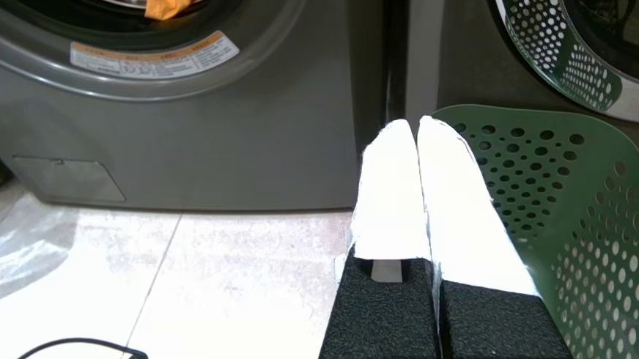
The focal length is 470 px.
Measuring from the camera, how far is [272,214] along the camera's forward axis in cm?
89.6

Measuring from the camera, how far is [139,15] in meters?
0.712

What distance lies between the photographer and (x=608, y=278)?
22.11 inches

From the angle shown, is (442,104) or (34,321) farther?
(34,321)

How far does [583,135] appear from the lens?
58.2 cm

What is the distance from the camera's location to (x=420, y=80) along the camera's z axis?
61.5 cm

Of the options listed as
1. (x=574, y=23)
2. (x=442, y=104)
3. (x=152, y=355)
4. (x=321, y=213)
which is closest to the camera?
(x=574, y=23)

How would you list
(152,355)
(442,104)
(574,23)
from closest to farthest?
(574,23), (442,104), (152,355)

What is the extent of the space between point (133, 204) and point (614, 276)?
779 mm

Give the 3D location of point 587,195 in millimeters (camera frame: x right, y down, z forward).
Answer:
(372, 24, 620)

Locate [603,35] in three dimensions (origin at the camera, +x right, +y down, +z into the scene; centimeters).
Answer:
(32.0, -16.2, 49.1)

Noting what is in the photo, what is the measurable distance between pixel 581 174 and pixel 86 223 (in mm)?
844

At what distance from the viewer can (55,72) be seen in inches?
27.43

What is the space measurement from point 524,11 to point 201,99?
0.441m

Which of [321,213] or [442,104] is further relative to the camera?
[321,213]

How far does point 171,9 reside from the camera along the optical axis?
696 millimetres

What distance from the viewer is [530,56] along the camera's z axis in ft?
1.713

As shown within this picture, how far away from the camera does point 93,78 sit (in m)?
0.698

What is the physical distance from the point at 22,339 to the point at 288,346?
1.349 feet

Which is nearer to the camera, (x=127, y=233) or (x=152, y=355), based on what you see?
(x=152, y=355)

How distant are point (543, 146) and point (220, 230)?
56.6 centimetres

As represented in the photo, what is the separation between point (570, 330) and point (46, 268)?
84.7 centimetres

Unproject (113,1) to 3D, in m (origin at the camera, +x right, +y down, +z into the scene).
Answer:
(-0.300, -0.264, 0.725)
